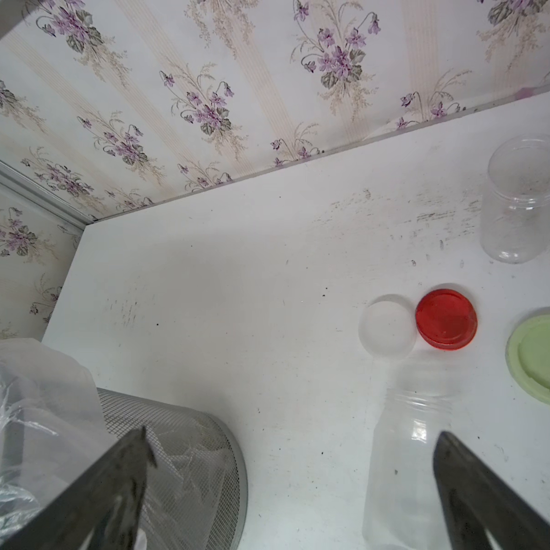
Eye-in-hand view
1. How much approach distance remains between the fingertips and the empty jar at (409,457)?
14.5 centimeters
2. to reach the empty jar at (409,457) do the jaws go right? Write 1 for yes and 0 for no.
1
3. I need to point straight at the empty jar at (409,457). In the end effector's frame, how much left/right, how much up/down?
right: 12.5 centimeters; down: 21.3 centimeters
